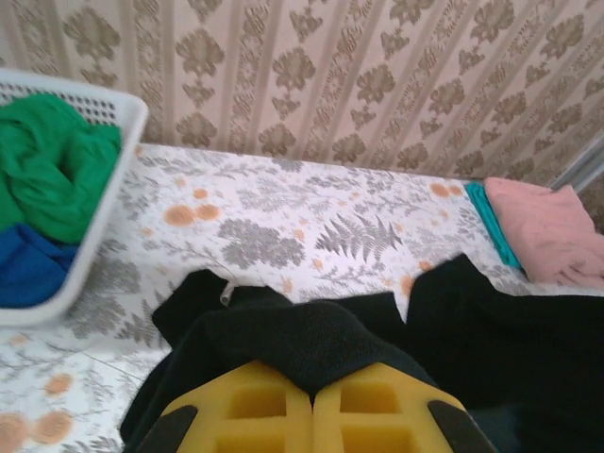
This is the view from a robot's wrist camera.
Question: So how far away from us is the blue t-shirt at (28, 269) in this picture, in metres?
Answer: Looks like 0.354 m.

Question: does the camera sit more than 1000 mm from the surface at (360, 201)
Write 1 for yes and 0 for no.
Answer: 0

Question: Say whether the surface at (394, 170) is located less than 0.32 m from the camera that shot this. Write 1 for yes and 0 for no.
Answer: 0

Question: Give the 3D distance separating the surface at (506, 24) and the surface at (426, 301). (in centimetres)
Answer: About 44.4 cm.

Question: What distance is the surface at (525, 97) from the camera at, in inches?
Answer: Its depth is about 26.6 in.

